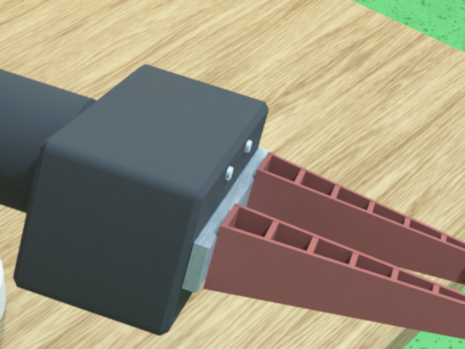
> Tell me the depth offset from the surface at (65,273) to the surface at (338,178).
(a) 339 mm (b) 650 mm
b
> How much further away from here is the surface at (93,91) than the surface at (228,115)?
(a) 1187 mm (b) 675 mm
b
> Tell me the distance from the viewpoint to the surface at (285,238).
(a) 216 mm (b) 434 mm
b
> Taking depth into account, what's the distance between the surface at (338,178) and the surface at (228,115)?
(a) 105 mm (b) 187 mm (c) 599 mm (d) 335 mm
c
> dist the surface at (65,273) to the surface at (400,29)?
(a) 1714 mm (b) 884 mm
b
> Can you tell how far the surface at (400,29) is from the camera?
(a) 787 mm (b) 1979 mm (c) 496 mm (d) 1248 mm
d
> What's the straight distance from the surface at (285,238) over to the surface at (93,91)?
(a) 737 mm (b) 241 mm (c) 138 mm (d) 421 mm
a
